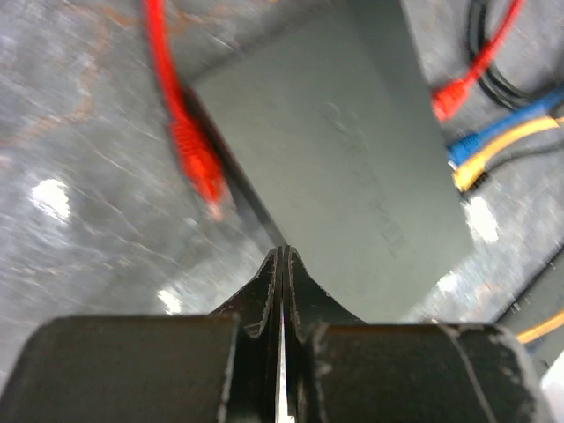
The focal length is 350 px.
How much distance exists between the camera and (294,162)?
141mm

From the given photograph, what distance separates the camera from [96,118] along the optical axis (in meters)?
0.13

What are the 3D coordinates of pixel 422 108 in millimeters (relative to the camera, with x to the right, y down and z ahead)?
(65, -50, 165)

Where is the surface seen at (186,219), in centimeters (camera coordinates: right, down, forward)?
(-4.4, 0.3, 15.3)

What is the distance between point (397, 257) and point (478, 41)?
0.455 ft

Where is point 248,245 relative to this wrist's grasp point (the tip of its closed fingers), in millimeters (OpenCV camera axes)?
(-17, -3, 20)

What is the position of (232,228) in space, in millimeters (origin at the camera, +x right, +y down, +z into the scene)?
(-26, 8, 163)

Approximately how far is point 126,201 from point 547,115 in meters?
0.27

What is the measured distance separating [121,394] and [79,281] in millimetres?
131

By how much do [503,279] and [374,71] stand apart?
0.722 feet

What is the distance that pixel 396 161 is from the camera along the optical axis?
0.541 ft

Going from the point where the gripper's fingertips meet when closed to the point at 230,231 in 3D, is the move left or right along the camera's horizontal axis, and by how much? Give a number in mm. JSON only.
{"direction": "left", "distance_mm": 25}

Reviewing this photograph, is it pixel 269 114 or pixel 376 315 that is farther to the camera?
pixel 376 315

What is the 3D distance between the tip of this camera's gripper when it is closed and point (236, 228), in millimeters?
29

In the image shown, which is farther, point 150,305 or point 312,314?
point 150,305

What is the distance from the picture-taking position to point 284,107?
0.13 metres

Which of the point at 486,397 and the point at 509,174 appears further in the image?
the point at 509,174

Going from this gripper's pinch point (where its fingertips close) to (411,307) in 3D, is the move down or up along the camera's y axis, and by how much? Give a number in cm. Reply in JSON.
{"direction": "down", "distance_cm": 3.5}

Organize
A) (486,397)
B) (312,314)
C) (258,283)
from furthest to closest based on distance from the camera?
(258,283)
(312,314)
(486,397)

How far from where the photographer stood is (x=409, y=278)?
18.7 cm

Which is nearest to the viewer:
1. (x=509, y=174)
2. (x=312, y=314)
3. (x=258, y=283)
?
(x=312, y=314)

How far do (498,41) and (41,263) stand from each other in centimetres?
26.1

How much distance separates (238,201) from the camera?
0.16 meters

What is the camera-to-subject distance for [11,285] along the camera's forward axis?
0.13 metres

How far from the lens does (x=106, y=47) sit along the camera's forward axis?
125mm

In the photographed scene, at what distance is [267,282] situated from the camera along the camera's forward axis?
0.10 metres

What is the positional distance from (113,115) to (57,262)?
2.43 inches
